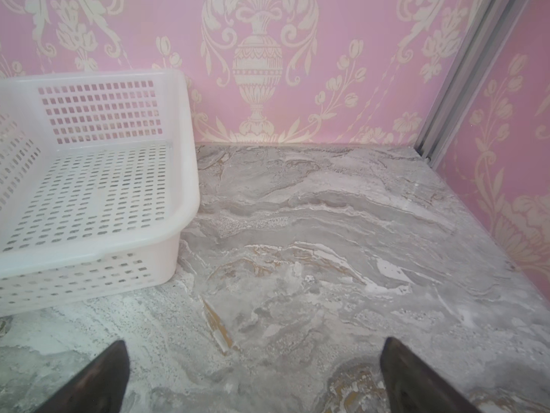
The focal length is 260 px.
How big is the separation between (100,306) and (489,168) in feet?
1.741

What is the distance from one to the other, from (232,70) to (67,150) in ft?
0.997

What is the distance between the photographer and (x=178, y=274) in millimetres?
251

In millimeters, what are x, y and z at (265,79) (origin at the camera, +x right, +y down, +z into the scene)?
(-17, -196, 422)

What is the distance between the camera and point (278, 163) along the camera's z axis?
41.7 centimetres

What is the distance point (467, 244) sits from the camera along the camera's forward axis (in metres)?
0.319

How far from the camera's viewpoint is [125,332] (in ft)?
0.678

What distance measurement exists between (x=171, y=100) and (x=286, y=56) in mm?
197

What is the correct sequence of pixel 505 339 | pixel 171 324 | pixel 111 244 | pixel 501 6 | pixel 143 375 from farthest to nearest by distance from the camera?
1. pixel 501 6
2. pixel 505 339
3. pixel 171 324
4. pixel 143 375
5. pixel 111 244

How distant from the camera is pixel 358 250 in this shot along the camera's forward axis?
300 mm

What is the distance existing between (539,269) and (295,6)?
446 millimetres

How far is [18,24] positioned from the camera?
34.4 cm

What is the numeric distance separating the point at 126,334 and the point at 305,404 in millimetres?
153

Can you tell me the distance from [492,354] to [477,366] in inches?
0.77

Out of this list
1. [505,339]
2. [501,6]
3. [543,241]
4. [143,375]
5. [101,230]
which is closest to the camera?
[143,375]

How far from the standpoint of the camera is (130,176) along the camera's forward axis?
14.33 inches

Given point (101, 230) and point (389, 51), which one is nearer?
point (101, 230)

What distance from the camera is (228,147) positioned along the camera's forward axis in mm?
442

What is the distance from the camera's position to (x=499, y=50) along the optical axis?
1.289 feet

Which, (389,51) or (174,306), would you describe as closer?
(174,306)

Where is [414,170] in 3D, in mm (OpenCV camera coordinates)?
(219, -54, 428)

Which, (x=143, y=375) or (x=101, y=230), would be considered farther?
(x=101, y=230)

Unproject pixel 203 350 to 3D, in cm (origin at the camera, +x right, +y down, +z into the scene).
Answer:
(-5.9, 11.0, 20.4)
